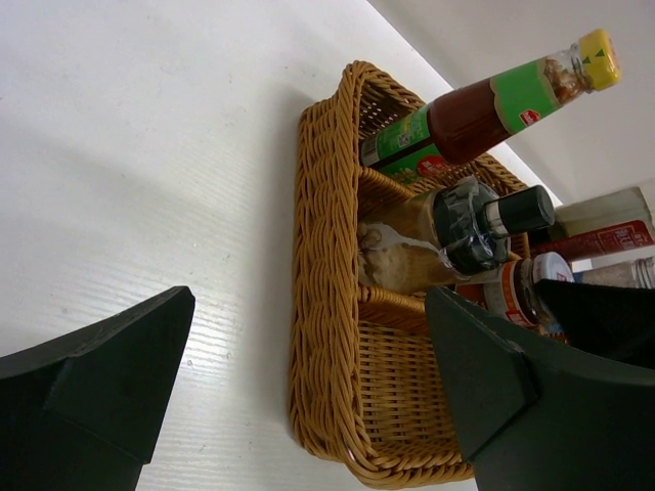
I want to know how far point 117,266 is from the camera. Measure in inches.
8.3
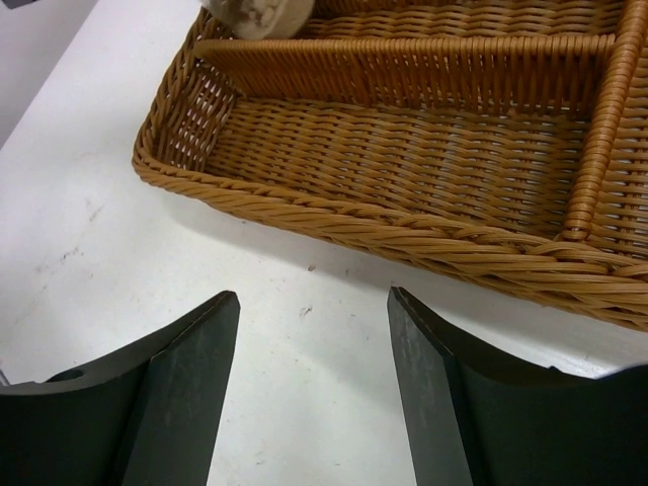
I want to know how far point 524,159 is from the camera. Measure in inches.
8.1
